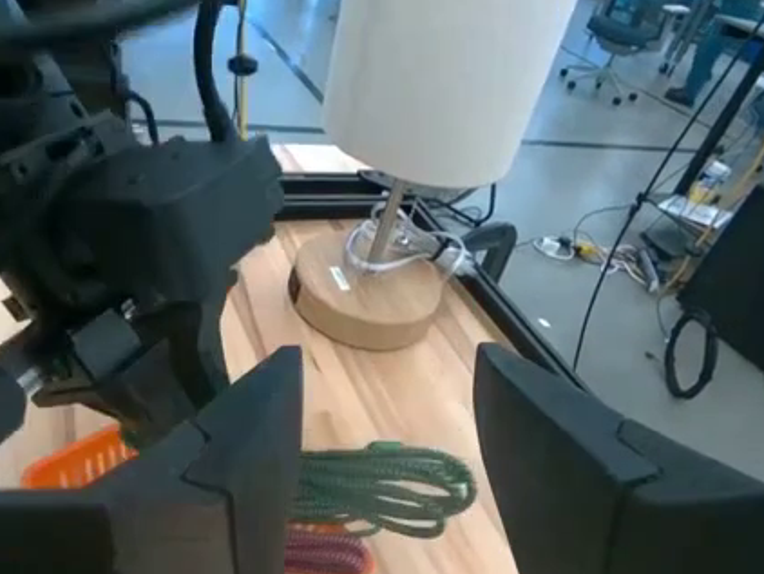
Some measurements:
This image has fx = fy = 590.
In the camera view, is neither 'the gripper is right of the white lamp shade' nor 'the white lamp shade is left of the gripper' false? No
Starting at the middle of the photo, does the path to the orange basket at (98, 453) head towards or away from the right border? Away from
